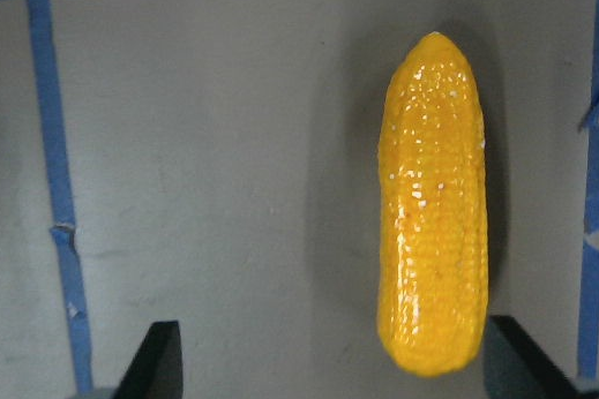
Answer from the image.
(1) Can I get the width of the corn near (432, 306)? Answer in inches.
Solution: 1.5 inches
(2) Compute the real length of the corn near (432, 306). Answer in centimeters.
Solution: 13.2 centimeters
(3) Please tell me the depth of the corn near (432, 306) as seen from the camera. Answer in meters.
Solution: 0.201 meters
